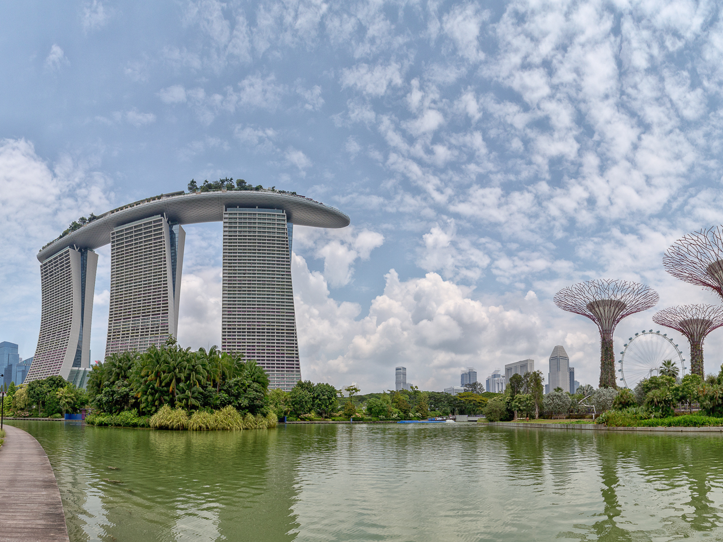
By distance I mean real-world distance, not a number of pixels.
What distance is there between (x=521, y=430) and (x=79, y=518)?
4866 centimetres

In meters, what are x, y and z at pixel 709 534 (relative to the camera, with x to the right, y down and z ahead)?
(6.55, 4.98, 10.11)

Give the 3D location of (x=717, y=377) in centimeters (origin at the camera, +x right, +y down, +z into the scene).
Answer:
(3219, 966, 4855)

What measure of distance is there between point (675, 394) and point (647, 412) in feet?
9.84

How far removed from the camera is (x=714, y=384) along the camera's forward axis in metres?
45.3

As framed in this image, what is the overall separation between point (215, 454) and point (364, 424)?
55.3m

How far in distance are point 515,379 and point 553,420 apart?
438 inches

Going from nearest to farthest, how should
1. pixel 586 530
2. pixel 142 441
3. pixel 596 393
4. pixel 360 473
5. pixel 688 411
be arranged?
pixel 586 530 < pixel 360 473 < pixel 142 441 < pixel 688 411 < pixel 596 393

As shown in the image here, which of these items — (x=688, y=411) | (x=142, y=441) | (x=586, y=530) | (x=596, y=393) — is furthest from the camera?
(x=596, y=393)

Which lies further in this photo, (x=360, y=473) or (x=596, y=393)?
(x=596, y=393)

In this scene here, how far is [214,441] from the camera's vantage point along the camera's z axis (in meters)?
34.6

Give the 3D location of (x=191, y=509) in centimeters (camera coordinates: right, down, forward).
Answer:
(-386, 544, 1277)

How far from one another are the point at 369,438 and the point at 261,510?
1192 inches

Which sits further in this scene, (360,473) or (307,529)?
(360,473)

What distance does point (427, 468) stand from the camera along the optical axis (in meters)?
21.0

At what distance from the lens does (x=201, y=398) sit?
51.8 metres

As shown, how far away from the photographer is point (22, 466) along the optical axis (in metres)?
18.5

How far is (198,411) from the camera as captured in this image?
167ft

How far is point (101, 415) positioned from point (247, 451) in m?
38.0

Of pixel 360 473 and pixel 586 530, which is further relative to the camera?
pixel 360 473

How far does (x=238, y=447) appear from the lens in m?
29.5

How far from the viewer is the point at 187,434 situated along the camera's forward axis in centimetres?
4299

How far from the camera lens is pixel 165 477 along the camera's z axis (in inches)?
703
